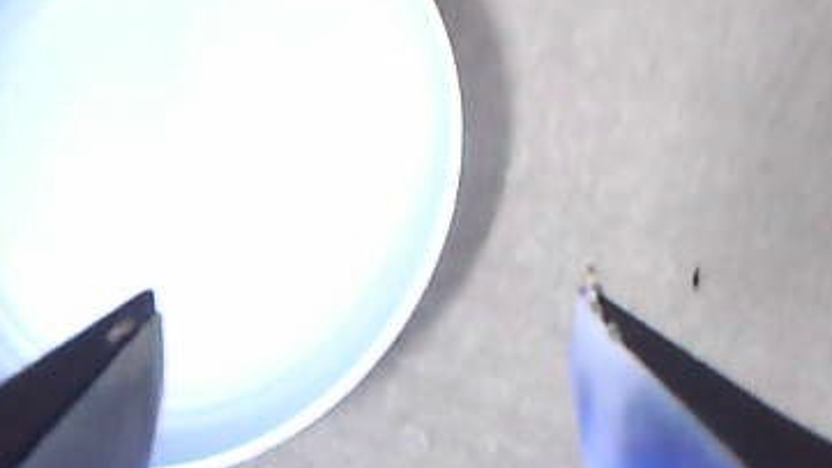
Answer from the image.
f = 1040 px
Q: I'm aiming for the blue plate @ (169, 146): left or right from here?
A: left
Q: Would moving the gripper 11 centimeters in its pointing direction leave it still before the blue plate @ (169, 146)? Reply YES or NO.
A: YES
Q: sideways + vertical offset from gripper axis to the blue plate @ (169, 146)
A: 6.7 centimeters left, 6.3 centimeters down
